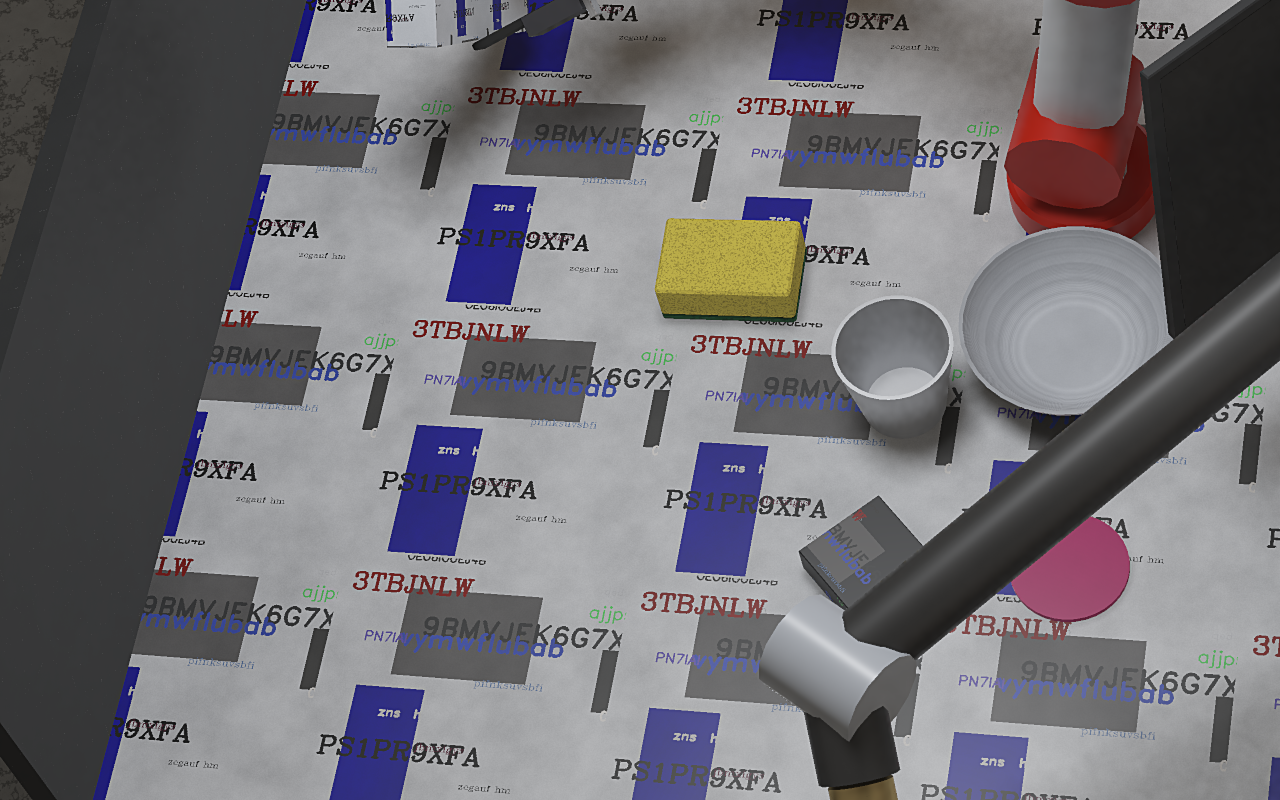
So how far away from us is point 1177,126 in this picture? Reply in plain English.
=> Around 2.37 m.
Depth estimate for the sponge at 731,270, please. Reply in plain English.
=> It's roughly 2.78 m from the lens.
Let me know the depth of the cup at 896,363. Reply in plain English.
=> Maybe 2.75 m.
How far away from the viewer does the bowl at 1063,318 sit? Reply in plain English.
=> Looks like 2.75 m.
